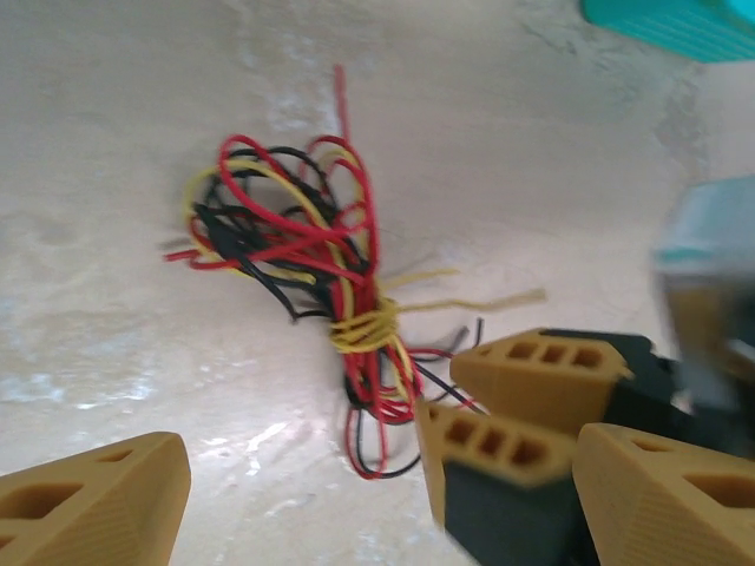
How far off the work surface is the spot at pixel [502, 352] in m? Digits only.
0.106
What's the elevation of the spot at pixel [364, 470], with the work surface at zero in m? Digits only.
0.000
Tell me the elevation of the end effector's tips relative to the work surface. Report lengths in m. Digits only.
0.150
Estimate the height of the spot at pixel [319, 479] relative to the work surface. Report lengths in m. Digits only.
0.000
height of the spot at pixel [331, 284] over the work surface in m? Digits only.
0.019
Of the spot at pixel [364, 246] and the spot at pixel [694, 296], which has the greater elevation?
spot at pixel [694, 296]
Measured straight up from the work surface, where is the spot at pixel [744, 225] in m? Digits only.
0.191
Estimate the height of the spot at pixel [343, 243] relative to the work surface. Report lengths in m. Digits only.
0.026
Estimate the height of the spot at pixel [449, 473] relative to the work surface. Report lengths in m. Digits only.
0.130
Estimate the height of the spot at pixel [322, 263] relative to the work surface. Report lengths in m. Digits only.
0.026
